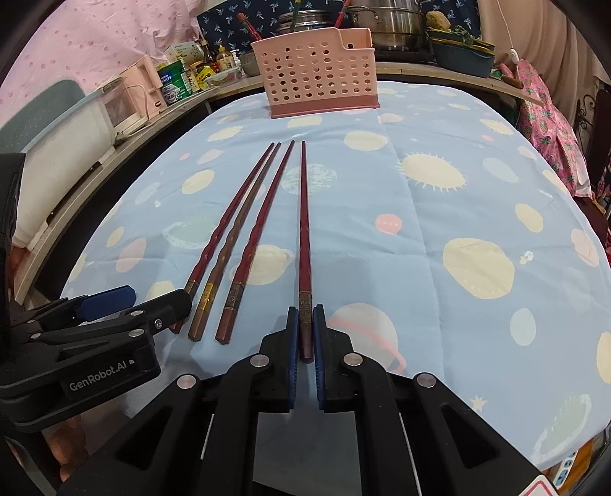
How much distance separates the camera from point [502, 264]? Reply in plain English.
The camera sees point [502, 264] at a depth of 11.9 centimeters.
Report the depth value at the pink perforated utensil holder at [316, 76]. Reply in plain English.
The image puts the pink perforated utensil holder at [316, 76] at a depth of 28.7 centimeters.
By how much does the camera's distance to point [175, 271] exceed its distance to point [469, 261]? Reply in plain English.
Along the optical axis, point [175, 271] lies beyond point [469, 261] by 4.2 centimeters.
